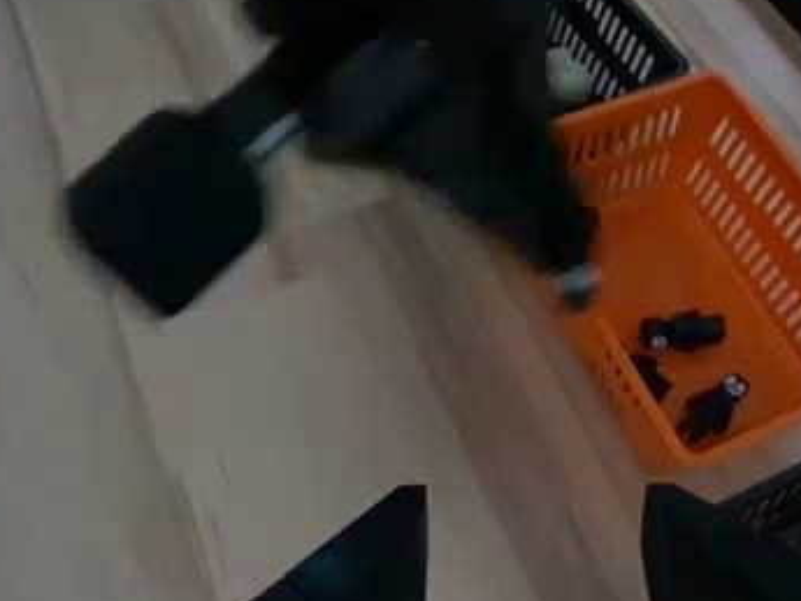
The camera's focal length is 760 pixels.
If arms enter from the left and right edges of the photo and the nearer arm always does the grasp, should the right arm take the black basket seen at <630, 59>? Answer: Yes
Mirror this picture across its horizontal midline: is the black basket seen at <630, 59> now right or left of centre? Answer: Right
